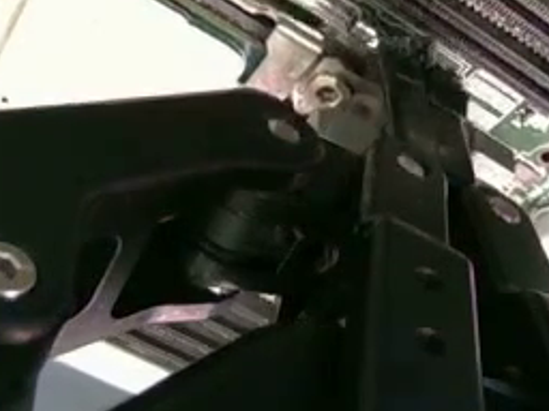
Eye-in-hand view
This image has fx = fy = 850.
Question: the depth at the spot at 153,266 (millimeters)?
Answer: 107 millimeters.

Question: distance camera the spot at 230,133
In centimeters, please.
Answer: 10.6 centimeters.

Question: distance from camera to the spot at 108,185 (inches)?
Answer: 3.5 inches.

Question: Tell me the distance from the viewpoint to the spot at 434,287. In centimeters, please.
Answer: 9.2 centimeters.

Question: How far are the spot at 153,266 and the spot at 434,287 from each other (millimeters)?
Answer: 36 millimeters.

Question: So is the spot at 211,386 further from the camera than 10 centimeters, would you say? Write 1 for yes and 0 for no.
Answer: 0

